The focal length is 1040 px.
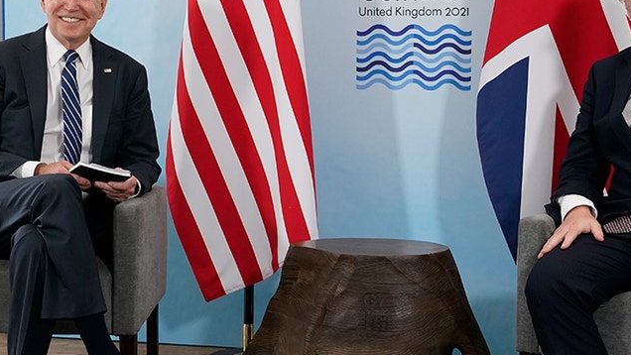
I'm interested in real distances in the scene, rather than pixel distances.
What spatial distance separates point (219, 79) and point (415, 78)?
2.45 feet

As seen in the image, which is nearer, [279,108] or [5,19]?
[279,108]

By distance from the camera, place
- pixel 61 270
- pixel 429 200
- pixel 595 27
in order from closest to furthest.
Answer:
1. pixel 61 270
2. pixel 595 27
3. pixel 429 200

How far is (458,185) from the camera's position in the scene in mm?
3804

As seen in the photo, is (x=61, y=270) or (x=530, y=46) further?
(x=530, y=46)

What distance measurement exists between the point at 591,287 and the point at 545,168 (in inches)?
29.5

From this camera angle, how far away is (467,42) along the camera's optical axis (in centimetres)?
376

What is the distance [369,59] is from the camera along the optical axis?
12.6 feet

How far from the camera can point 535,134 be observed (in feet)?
10.6

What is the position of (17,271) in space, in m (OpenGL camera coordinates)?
(-0.76, -0.24, -2.68)

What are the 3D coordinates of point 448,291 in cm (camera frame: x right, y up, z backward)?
(39, -33, -303)

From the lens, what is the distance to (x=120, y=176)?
296 cm

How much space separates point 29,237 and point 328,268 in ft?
2.72

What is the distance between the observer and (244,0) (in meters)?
3.50

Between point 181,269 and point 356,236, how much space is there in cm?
70

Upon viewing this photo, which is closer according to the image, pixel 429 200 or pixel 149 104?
pixel 149 104

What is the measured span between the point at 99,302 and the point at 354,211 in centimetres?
139

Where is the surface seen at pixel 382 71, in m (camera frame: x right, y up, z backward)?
(0.25, 0.39, -3.84)

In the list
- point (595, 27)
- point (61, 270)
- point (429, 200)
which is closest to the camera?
point (61, 270)

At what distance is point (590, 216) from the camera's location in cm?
272

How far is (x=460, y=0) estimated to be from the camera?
374 centimetres

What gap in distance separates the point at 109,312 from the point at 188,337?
1206 mm

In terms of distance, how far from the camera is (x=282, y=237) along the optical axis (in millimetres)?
3536
